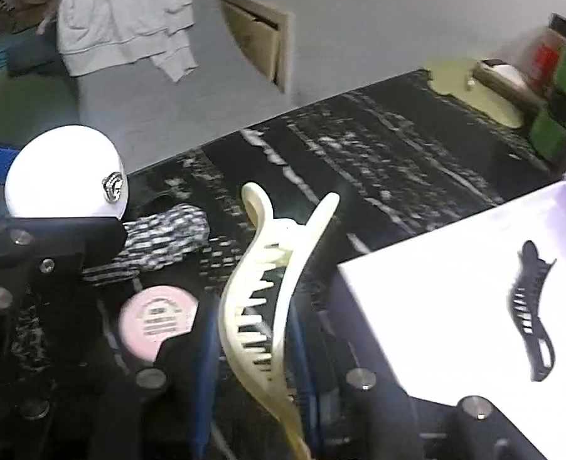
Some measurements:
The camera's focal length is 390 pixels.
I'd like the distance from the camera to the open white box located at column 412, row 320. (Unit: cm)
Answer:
23.8 cm.
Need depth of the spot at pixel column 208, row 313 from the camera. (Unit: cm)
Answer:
10.5 cm.
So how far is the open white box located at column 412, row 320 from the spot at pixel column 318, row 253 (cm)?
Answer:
8.2 cm.
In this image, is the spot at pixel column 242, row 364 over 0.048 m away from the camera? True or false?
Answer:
True.
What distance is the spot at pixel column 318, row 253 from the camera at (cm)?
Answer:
27.3 cm.
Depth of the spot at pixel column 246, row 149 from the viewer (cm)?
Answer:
34.3 cm.
